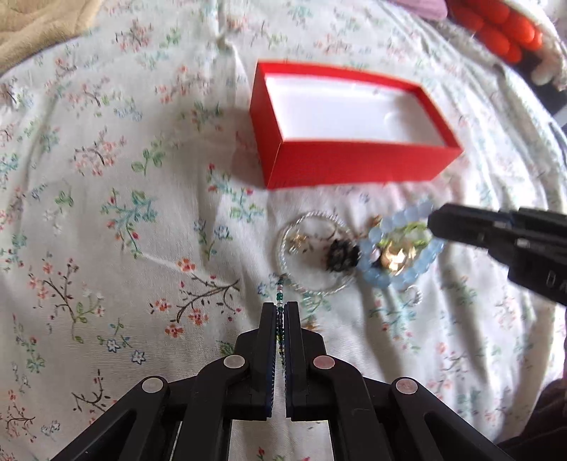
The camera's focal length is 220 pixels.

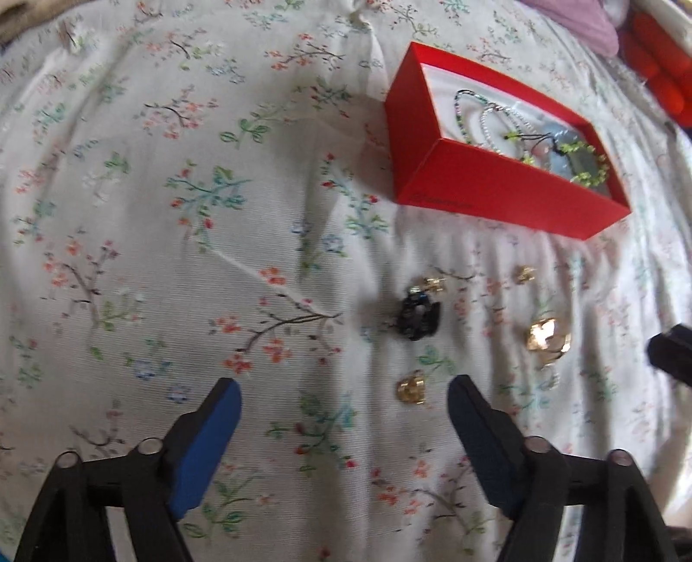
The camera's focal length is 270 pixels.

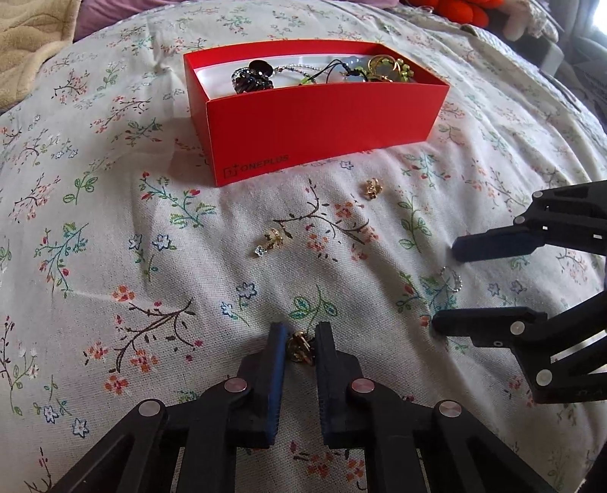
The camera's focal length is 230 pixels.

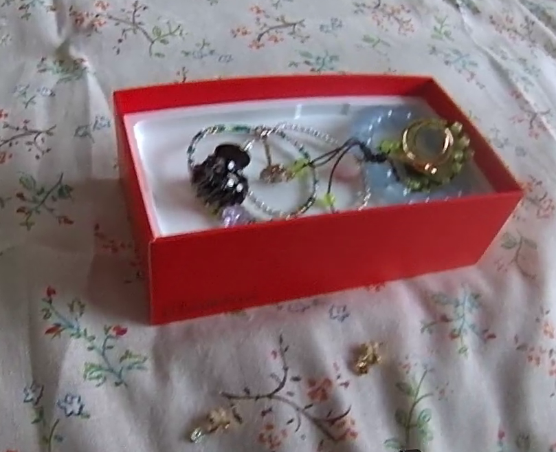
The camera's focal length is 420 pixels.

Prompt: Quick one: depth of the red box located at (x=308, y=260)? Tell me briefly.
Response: The camera is 20.6 centimetres from the red box located at (x=308, y=260).

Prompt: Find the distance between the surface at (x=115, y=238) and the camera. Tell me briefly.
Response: Approximately 23.4 centimetres.

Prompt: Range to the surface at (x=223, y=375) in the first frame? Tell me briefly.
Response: 6.9 centimetres or so.

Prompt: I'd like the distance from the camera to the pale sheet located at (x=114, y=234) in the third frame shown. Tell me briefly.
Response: I'd estimate 12.5 centimetres.

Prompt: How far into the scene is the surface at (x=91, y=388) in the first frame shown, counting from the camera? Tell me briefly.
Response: 11.6 centimetres from the camera.

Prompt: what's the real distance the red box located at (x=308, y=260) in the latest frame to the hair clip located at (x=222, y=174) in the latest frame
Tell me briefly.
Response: Estimated: 4.9 centimetres.

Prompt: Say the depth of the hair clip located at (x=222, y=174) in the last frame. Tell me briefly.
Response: Approximately 20.3 centimetres.

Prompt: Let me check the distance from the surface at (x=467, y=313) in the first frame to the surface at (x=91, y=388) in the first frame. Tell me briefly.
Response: roughly 31.3 centimetres

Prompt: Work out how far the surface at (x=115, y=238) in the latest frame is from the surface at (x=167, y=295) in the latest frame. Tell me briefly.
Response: About 5.7 centimetres, straight-line.

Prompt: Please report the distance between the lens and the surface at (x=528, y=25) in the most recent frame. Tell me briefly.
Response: Roughly 44.9 centimetres.

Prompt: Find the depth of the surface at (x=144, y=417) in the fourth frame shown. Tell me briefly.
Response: Its depth is about 17.9 centimetres.

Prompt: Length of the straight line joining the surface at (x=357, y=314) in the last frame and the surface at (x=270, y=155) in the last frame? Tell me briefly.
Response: Around 8.3 centimetres.

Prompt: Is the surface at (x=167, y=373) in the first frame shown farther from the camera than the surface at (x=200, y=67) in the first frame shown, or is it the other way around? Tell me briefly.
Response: The farther one is the surface at (x=200, y=67) in the first frame shown.

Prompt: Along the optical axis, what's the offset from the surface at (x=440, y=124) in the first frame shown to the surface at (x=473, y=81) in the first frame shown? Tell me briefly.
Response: by 13.0 centimetres

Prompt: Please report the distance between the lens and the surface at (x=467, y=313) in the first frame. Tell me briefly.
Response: Approximately 19.2 centimetres.

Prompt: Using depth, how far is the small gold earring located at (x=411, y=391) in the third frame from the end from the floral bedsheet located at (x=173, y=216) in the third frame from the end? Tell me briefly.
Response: About 14.9 centimetres, straight-line.

